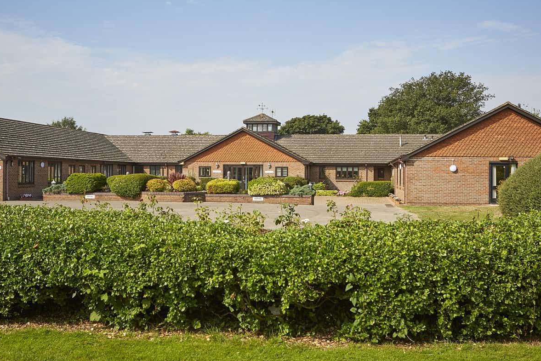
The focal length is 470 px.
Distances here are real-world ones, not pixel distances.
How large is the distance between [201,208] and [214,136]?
129 feet

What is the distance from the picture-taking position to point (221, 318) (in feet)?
20.5

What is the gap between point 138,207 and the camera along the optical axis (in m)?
8.57

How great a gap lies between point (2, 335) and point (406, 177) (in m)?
24.4

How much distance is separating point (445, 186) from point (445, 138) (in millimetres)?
2706

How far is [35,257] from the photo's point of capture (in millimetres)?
6130

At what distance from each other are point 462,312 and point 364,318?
112 centimetres

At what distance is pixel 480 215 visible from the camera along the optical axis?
19.4 m

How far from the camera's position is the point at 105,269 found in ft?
19.5

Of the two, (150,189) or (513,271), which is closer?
(513,271)

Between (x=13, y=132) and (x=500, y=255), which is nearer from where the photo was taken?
(x=500, y=255)

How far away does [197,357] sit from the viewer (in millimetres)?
5336

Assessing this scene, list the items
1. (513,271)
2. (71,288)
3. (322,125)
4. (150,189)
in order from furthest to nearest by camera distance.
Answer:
(322,125) → (150,189) → (71,288) → (513,271)

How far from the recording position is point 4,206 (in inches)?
331

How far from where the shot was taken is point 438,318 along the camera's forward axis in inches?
222

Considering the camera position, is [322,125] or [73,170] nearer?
[73,170]

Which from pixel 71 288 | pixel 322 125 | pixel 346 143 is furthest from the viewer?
pixel 322 125

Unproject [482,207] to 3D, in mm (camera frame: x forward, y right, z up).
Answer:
(25416, 11263, -1436)

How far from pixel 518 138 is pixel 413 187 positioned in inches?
252

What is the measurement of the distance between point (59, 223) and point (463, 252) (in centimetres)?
531

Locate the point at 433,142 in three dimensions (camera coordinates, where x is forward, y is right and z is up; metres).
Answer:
(27.00, 9.23, 2.16)

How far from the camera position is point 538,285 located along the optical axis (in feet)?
18.3

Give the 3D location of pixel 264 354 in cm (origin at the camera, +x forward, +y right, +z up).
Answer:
(541, -7, -198)
